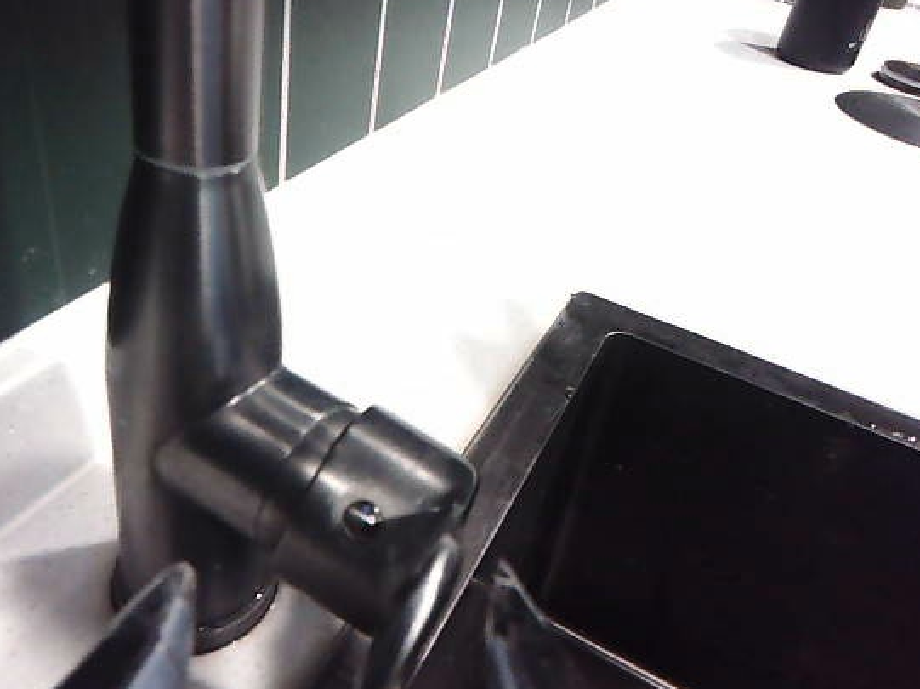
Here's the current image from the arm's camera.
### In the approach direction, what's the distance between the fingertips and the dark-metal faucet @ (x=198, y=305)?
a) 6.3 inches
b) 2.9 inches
b) 2.9 inches

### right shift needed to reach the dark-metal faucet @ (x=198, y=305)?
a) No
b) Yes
a) No

